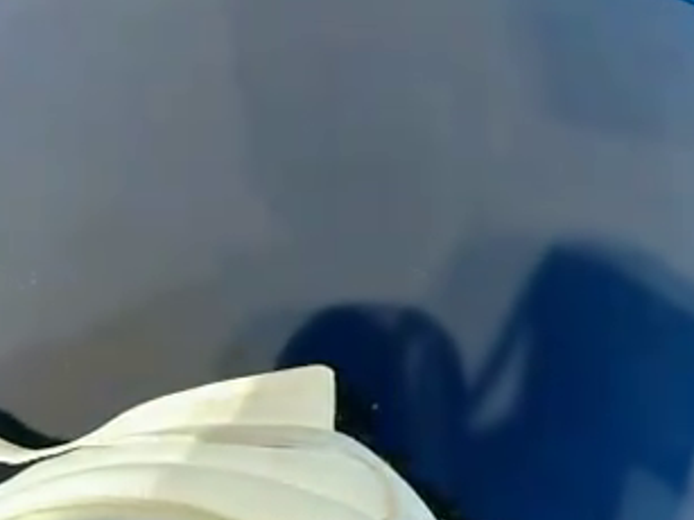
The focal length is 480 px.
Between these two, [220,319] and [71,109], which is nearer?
[220,319]

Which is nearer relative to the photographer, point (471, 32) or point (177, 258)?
point (177, 258)

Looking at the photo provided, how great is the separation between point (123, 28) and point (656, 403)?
32.5 cm

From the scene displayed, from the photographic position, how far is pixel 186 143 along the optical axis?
0.640 feet

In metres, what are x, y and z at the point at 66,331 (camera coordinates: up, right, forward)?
(-0.022, -0.118, 0.173)

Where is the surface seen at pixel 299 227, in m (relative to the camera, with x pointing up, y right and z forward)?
(0.013, -0.019, 0.187)

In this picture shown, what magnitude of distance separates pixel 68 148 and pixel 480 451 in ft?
0.743

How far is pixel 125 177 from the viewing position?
0.625ft

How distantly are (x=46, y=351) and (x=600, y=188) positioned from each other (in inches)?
10.09

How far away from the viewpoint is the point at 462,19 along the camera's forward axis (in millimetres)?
222

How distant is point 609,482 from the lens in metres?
0.165

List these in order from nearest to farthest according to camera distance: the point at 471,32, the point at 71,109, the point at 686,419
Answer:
1. the point at 686,419
2. the point at 71,109
3. the point at 471,32

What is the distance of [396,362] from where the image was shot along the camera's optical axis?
17.5 cm

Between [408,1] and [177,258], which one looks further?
[408,1]

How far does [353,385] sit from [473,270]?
0.066 meters

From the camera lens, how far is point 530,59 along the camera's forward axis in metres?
0.218

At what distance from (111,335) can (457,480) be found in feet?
0.488

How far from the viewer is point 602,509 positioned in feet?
0.531

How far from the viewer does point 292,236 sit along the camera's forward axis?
0.186 metres

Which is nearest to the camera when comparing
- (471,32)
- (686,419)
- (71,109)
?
(686,419)

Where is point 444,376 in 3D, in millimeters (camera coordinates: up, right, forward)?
(-44, 37, 175)

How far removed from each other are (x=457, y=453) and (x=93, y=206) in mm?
184

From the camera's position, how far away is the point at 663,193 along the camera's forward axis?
20.4 cm
